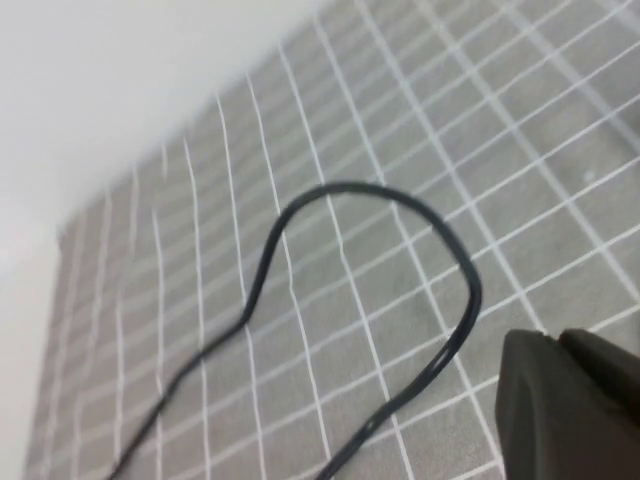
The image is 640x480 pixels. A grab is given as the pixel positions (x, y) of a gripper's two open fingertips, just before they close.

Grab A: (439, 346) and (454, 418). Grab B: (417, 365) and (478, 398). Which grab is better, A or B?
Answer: A

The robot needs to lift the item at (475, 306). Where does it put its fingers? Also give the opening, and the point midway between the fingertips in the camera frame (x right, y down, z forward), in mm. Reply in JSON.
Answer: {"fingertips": [[409, 238], [436, 199]], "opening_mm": 31, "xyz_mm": [65, -17, 392]}

